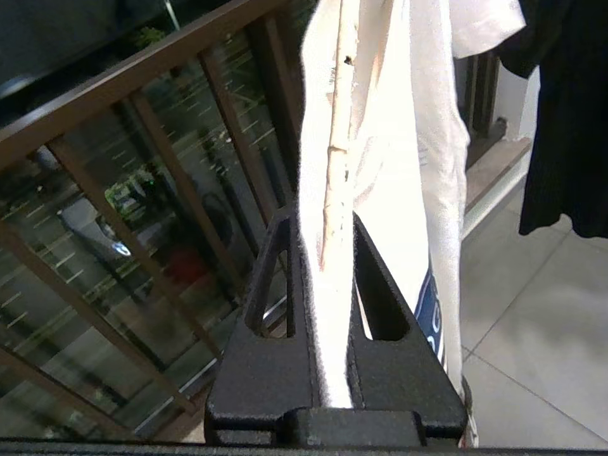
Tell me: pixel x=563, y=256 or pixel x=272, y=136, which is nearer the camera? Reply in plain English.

Pixel x=272, y=136 is the nearer one.

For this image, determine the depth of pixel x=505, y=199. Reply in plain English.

Around 1498 millimeters.

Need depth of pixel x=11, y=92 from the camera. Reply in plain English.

It's 512 millimeters away.

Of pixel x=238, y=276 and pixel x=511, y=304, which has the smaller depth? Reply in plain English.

I'd say pixel x=238, y=276.

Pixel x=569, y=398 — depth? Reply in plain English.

Approximately 1115 millimeters.

